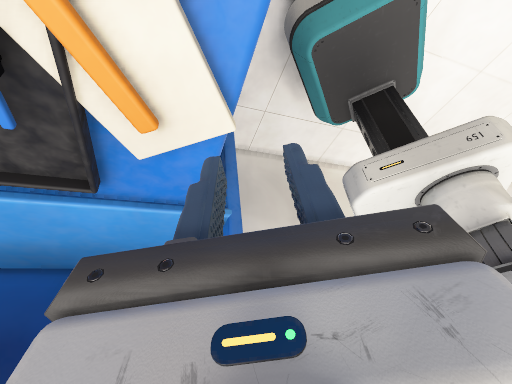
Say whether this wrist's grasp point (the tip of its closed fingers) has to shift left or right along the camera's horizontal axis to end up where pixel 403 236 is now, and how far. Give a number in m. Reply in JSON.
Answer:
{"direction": "right", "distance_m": 0.040}

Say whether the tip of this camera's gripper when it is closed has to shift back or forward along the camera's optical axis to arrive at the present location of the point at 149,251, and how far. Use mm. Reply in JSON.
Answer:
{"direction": "back", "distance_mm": 84}

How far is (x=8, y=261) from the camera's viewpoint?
77.0cm

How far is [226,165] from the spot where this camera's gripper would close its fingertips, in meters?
0.648

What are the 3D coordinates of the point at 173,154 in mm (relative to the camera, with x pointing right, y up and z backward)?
(-167, 76, -524)

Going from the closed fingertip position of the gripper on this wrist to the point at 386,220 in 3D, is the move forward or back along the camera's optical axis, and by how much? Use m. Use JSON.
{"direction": "back", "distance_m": 0.089}

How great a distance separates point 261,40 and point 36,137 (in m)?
0.926

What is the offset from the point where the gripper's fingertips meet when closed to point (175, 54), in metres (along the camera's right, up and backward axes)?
(-0.104, 0.163, -0.177)

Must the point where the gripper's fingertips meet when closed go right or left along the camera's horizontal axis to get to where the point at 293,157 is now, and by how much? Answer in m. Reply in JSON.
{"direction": "right", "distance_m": 0.022}

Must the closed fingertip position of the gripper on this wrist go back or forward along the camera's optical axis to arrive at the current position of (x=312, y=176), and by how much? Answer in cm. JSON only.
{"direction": "back", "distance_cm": 4.2}

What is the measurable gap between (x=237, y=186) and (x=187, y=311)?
0.709 m

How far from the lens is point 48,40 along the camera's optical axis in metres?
0.311

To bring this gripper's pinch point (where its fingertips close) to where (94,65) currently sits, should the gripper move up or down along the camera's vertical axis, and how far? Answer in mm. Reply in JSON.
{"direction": "up", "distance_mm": 138}

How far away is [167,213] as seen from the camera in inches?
25.60

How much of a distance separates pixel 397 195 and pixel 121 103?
1.856 feet

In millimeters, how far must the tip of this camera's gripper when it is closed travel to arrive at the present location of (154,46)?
268

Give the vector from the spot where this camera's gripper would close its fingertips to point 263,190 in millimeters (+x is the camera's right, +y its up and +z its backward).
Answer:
(44, -9, -1297)

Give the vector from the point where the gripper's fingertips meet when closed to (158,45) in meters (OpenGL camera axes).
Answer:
(-0.122, 0.168, -0.166)

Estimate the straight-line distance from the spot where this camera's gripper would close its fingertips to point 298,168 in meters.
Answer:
0.041

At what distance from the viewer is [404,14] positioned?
31.72 inches
